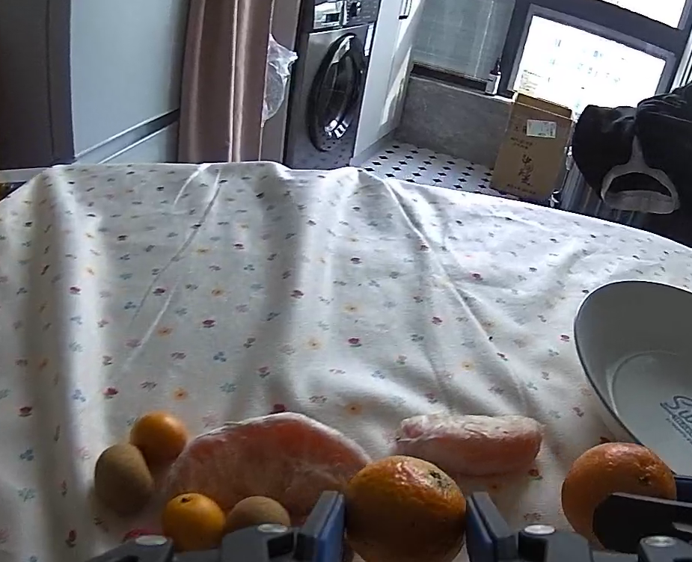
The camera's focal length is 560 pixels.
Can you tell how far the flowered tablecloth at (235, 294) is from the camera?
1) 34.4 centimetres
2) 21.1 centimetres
1
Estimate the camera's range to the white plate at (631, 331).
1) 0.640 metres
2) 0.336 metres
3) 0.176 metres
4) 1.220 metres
2
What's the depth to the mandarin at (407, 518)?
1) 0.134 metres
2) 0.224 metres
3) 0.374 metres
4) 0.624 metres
1
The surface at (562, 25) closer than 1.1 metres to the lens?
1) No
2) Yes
1
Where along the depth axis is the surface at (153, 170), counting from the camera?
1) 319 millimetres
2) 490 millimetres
2
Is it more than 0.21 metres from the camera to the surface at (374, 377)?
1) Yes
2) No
1
